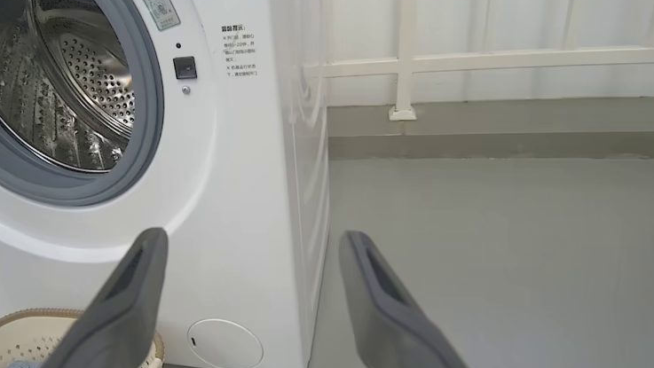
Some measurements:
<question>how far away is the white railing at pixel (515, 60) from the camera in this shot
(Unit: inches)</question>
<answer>48.5 in</answer>
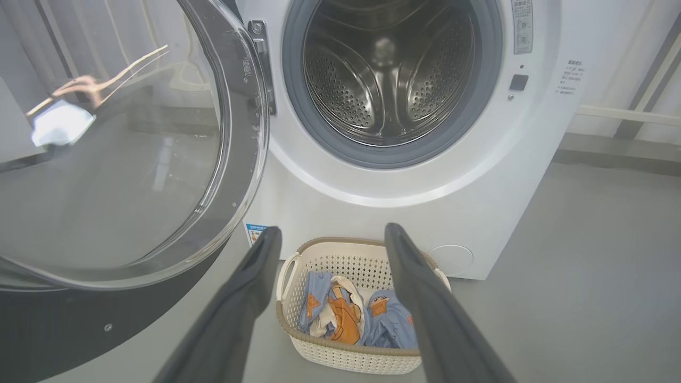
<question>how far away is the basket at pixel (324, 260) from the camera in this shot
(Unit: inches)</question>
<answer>22.9 in</answer>
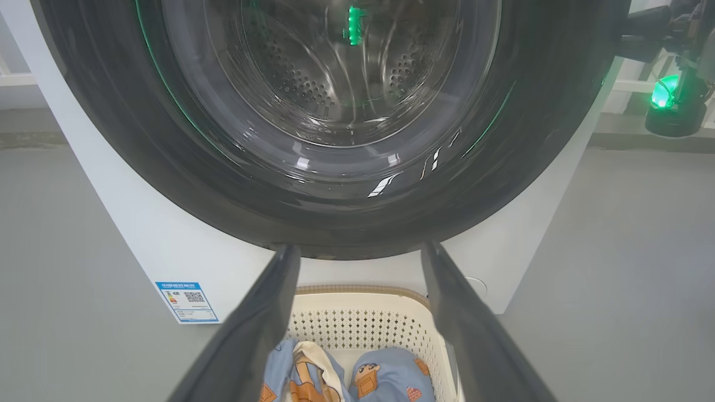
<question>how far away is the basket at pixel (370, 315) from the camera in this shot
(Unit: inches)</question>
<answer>18.8 in</answer>
